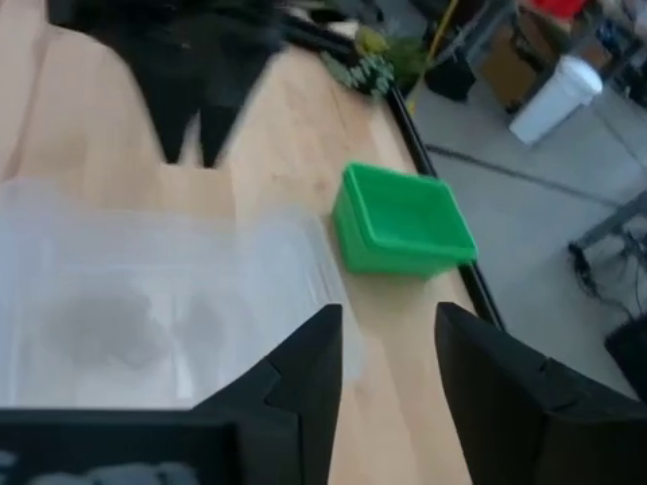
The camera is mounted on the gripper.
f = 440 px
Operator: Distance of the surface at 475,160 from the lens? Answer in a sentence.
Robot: The camera is 266.5 cm from the surface at 475,160.
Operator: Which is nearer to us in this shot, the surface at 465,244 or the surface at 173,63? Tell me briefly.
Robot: The surface at 173,63.
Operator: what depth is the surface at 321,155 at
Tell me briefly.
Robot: Maybe 57.3 cm.
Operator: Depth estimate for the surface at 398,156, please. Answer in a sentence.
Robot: The camera is 65.7 cm from the surface at 398,156.
